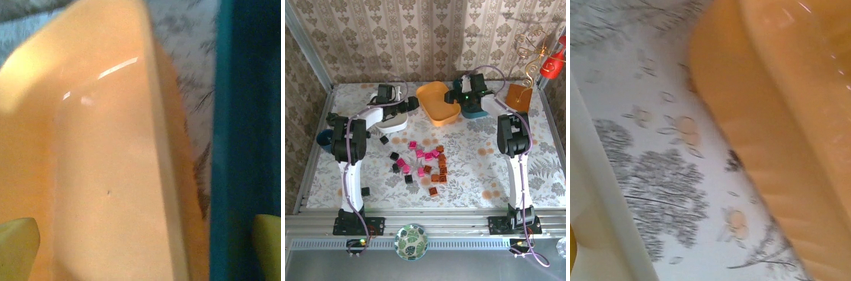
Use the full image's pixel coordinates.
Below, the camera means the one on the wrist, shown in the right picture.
how much to nudge the hand left or right for the orange tray located at <828, 94>
Measure in cm. Positive means left. -8.6
how far do the fingers have to go forward to get to the orange tray located at <828, 94>
Measure in cm. 15.3
